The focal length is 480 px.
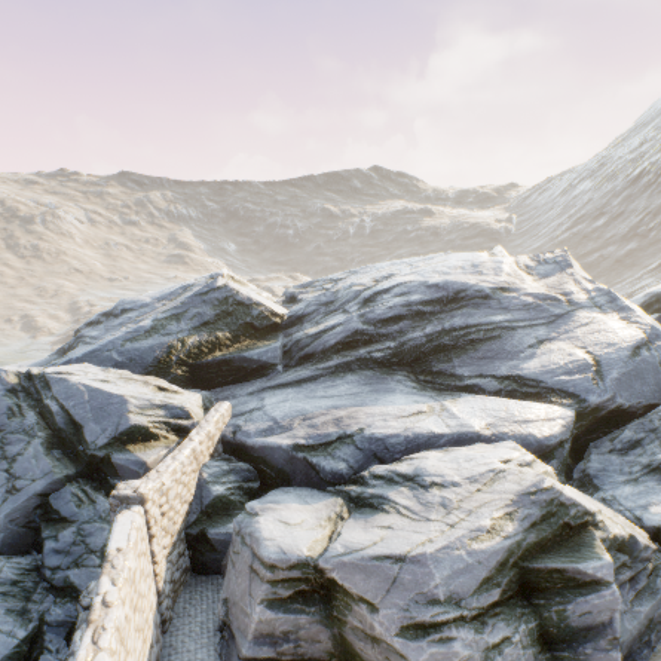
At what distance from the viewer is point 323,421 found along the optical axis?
13.1 m

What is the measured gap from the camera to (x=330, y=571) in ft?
25.1

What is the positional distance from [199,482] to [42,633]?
172 inches

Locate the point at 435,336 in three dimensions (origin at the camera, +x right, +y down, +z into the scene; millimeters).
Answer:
(3707, 290, 16622)

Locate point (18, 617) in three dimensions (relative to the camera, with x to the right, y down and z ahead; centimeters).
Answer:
(-653, 604, 958)

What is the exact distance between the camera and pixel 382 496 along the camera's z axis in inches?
376

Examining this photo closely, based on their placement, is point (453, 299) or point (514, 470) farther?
point (453, 299)

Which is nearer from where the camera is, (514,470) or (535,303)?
(514,470)

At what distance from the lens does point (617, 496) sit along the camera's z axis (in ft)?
37.2

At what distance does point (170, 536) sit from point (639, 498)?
36.2 feet

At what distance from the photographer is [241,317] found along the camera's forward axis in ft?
64.3

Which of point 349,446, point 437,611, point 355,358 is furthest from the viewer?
point 355,358

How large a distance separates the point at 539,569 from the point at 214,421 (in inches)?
366

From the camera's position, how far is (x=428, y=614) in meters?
6.62

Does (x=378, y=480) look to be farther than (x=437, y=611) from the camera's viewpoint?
Yes

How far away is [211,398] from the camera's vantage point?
16.4 m

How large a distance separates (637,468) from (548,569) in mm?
6454

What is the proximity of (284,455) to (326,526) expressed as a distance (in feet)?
10.0

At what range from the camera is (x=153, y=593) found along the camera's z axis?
29.3 ft

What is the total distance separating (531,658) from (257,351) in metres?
13.0

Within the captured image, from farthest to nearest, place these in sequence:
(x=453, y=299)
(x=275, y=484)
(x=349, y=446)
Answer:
(x=453, y=299) > (x=275, y=484) > (x=349, y=446)

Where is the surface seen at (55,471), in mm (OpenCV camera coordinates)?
(-6639, 3465, 11348)

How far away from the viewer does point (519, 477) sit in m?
8.69
